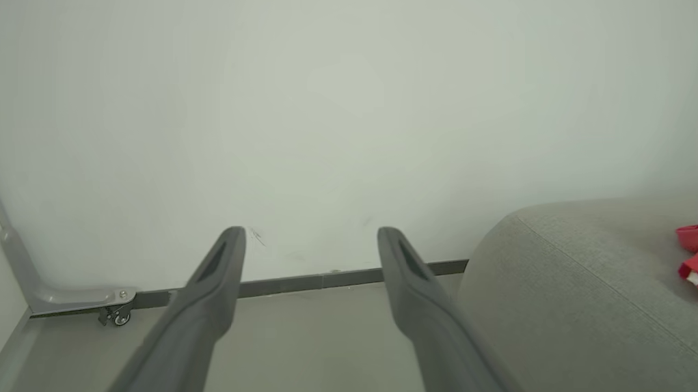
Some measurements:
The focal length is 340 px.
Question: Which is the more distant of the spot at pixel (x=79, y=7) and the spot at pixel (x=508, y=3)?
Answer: the spot at pixel (x=508, y=3)

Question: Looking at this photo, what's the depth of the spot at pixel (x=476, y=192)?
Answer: 91.7 centimetres

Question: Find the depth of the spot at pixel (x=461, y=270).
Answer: 102.9 centimetres

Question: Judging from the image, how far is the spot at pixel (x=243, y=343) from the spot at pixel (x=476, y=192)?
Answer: 70.0 centimetres

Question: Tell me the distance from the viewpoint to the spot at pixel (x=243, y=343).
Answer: 72.2 centimetres

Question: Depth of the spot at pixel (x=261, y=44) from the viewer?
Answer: 62.5 centimetres

